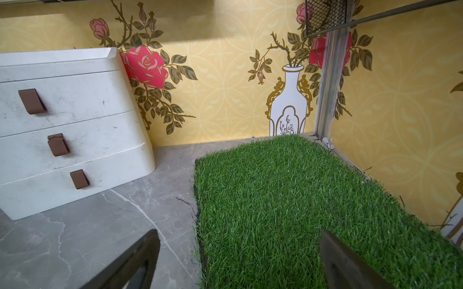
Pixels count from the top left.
In the wrist camera view, aligning the jaws with the white top drawer at pixel 79,97 takes a move of 30.3 cm to the left and 2.5 cm up.
Straight-line range from the fingertips to the bottom drawer at pixel 132,160: 39.4 cm.
The straight-line distance between the gripper tips and the brown handle at pixel 78,176 is 42.0 cm.
The distance from the camera to the white top drawer at pixel 79,97 is 31.1 cm.
